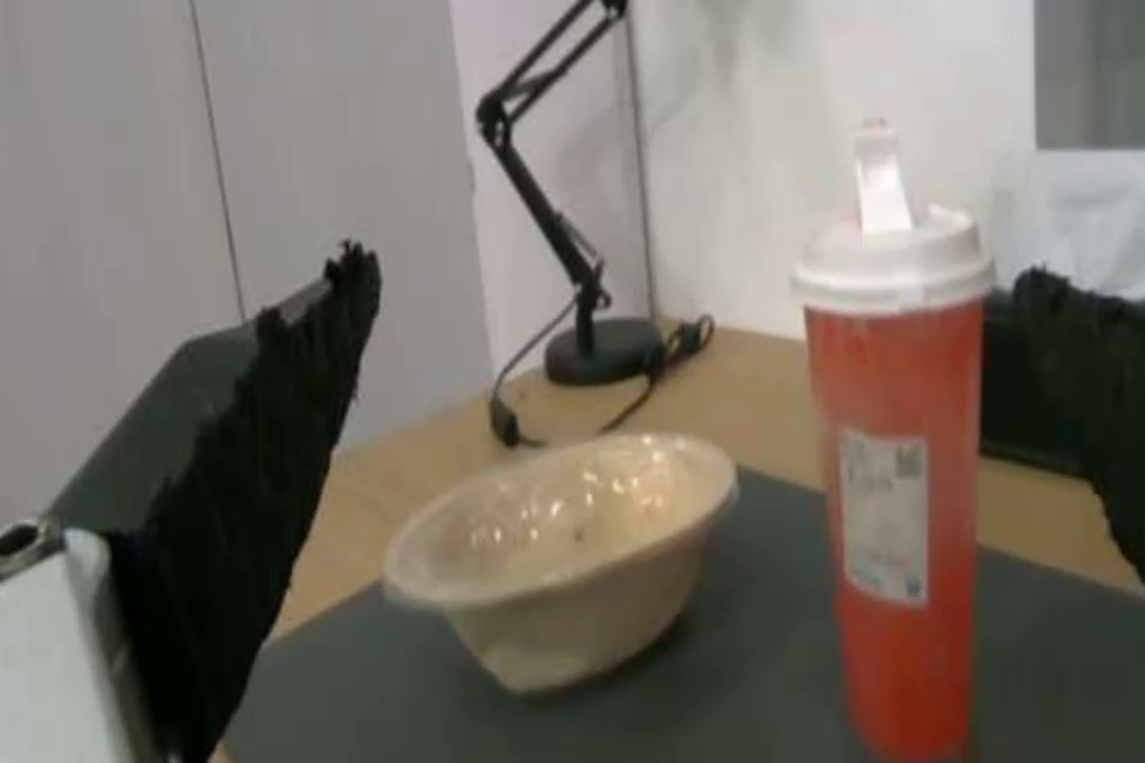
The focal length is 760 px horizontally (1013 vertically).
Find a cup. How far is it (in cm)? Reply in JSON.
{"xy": [896, 278], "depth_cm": 30.7}
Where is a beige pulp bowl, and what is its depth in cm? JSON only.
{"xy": [550, 518], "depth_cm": 50.8}
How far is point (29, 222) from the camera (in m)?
0.929
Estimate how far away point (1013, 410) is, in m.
0.581
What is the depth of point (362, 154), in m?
1.209
